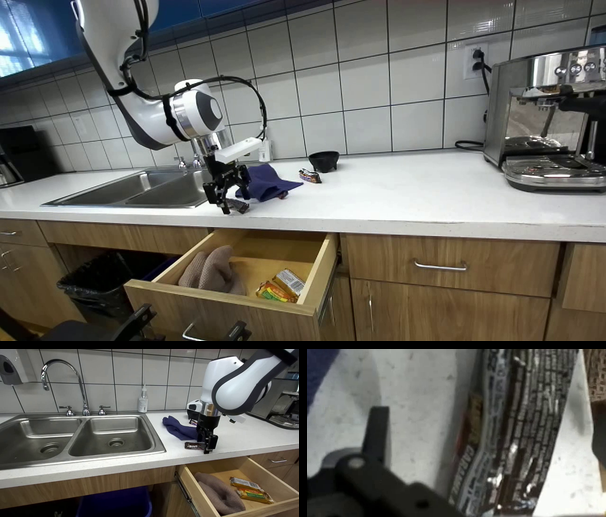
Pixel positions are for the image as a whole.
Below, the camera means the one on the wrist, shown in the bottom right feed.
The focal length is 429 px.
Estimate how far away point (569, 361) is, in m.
0.146
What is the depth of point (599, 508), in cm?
17.9
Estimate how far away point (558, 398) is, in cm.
14.6
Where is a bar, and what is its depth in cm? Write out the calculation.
Pixel: (518, 423)
Edges: (469, 404), (561, 423)
Span in pixels = sqrt((561 - 469)**2 + (423 - 404)**2) = 94 px
Real span ~ 3.2 cm
Depth = focal length * real span / span in pixels = 429 * 3.2 / 94 = 14.6 cm
